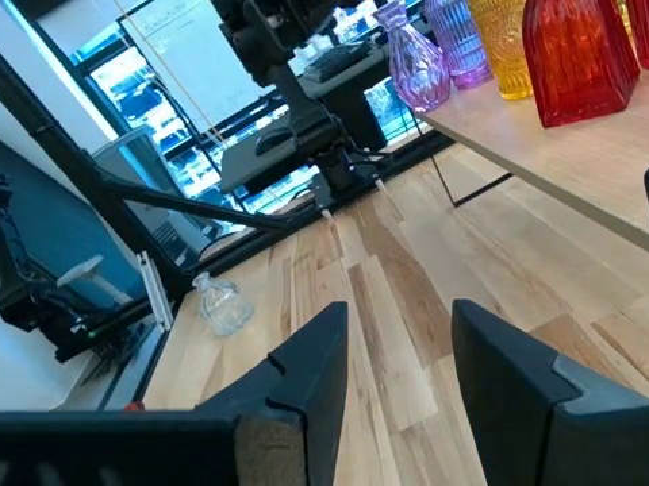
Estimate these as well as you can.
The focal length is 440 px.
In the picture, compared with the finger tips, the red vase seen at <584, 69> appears higher.
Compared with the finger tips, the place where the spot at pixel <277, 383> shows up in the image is lower.
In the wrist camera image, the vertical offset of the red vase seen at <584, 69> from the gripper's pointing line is 6.3 centimetres up.
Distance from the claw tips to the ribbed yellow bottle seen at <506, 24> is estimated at 30.9 centimetres.
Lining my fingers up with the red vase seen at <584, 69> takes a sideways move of 12.5 centimetres to the right.
